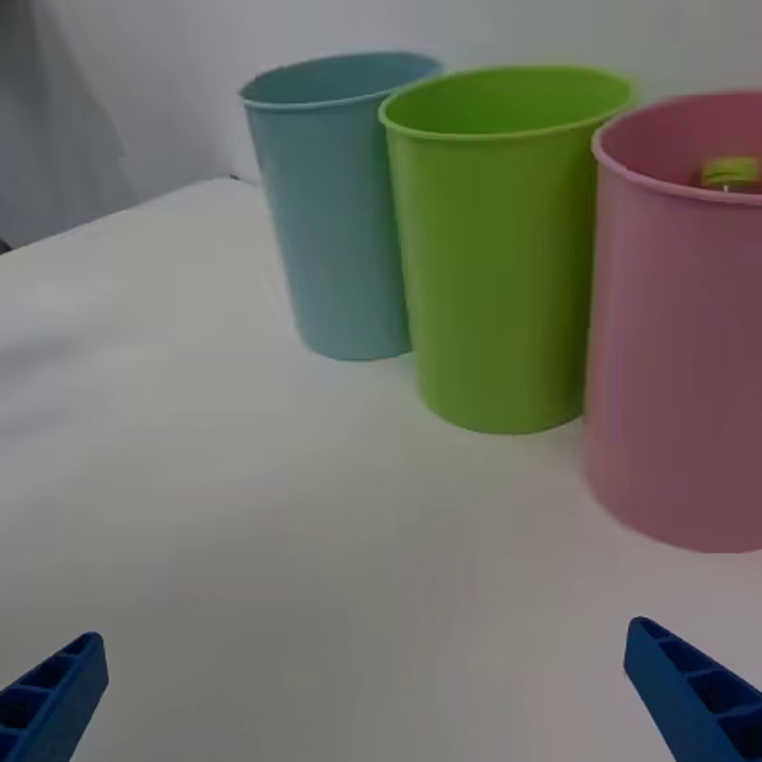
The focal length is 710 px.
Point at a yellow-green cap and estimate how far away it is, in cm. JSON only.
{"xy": [730, 172], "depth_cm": 40.5}
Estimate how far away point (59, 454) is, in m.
0.590
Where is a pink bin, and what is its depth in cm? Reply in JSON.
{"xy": [700, 318], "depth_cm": 33.9}
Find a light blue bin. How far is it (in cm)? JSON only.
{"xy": [338, 204], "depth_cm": 54.5}
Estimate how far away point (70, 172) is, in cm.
161.1
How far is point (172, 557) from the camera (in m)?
0.481
